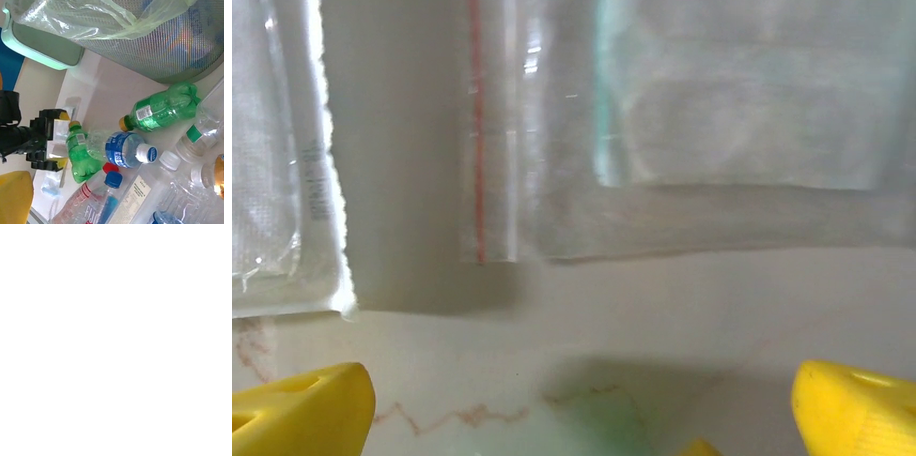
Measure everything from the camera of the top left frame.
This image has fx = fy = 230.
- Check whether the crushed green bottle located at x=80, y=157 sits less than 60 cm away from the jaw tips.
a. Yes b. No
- a
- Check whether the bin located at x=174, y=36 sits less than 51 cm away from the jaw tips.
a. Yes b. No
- a
